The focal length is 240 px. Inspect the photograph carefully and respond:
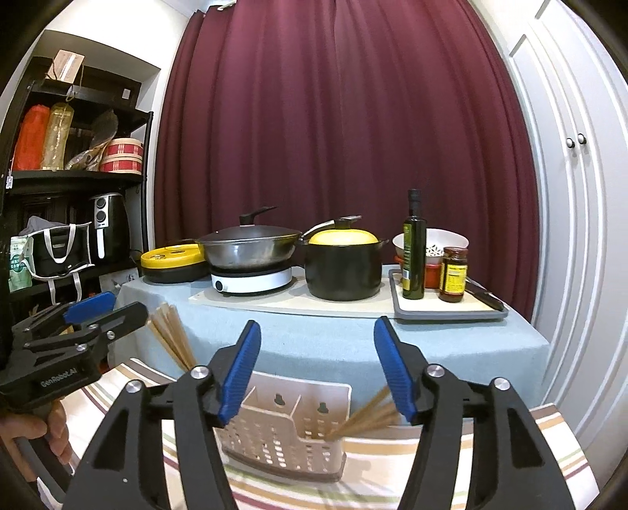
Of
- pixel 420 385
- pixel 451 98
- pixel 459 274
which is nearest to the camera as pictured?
pixel 420 385

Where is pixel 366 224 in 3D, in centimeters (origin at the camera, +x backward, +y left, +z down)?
(-91.6, -19.1, -15.8)

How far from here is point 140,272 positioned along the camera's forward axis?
902mm

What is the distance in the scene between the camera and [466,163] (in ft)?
2.440

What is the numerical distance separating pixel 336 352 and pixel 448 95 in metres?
1.020

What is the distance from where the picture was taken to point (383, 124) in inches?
31.80

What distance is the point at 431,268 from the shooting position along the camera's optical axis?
1.903 feet

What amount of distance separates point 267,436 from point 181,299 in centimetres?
53.6

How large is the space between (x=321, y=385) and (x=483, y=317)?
40.1cm

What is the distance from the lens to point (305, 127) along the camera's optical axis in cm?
91.2

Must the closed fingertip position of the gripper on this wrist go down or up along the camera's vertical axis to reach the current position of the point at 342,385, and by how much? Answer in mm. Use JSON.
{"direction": "down", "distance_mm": 104}

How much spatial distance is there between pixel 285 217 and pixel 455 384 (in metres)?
0.997

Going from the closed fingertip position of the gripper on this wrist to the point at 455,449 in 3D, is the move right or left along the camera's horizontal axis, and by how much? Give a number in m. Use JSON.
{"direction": "right", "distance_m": 0.040}

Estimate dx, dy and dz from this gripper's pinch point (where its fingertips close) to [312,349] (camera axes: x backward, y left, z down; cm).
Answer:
(-34.7, 1.2, 13.8)

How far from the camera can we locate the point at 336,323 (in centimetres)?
53.2

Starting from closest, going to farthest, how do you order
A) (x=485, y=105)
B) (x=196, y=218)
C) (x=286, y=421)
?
(x=286, y=421), (x=485, y=105), (x=196, y=218)

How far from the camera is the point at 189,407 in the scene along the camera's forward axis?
0.211 feet

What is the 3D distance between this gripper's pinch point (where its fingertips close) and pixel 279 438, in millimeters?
188

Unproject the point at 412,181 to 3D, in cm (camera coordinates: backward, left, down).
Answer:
(-85.1, -37.1, -32.8)

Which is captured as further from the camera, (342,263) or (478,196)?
(478,196)

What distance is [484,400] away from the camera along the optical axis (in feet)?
0.219

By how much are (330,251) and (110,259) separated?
0.921 m

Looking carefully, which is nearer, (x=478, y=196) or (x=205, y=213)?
(x=478, y=196)

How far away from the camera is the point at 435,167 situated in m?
0.811

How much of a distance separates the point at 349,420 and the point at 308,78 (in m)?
1.206

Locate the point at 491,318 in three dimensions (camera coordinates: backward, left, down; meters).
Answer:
(-0.450, -0.411, 0.127)

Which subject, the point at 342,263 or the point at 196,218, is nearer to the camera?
the point at 342,263
